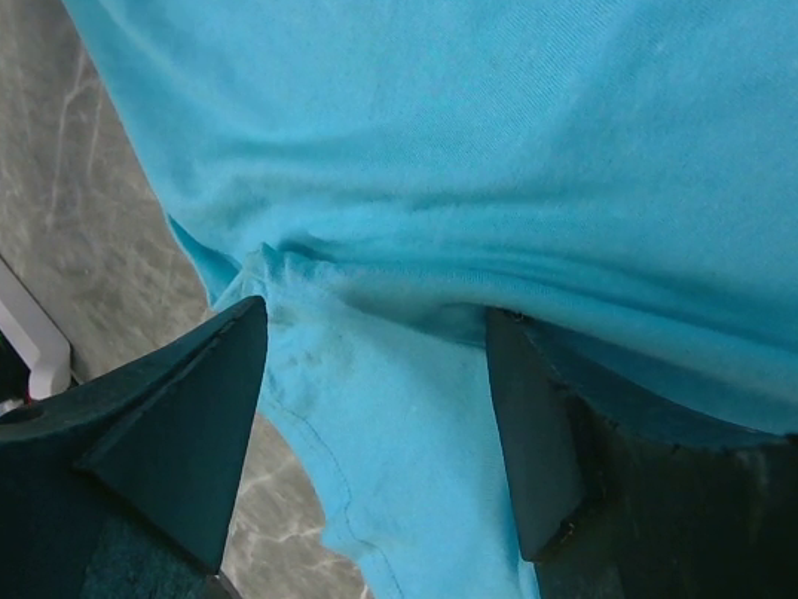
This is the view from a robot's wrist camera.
the cloth located at (416, 107) ahead of fingertips along the approach axis: 0.04 metres
TCP lateral offset to the cloth located at (416, 107): right by 0.01 metres
